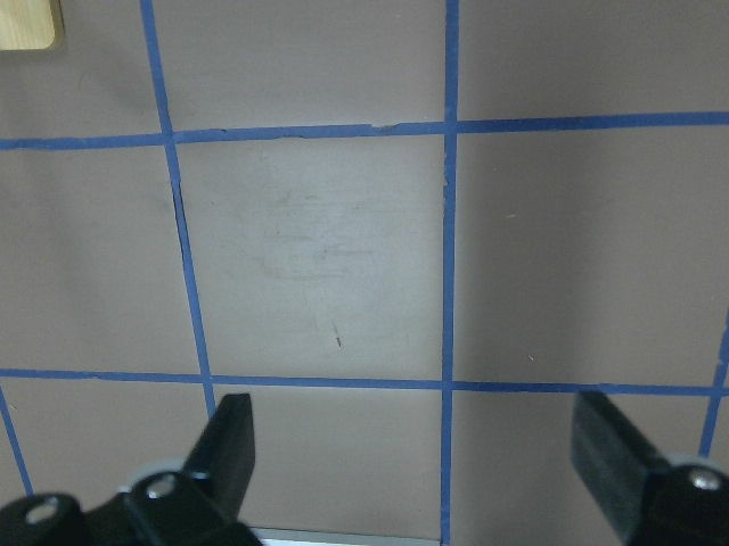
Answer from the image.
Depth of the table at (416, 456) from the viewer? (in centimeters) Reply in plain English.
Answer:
Seen from the camera, the table at (416, 456) lies at a depth of 54.1 centimeters.
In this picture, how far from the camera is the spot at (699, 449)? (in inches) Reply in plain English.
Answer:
In this image, the depth of the spot at (699, 449) is roughly 19.7 inches.
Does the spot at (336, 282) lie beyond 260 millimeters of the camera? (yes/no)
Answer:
yes
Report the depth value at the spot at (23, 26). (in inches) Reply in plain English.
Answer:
The spot at (23, 26) has a depth from the camera of 16.9 inches.
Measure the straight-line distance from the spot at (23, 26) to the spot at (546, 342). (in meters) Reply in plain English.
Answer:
As the crow flies, the spot at (23, 26) to the spot at (546, 342) is 0.515 meters.
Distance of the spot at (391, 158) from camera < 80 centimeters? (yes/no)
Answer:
yes
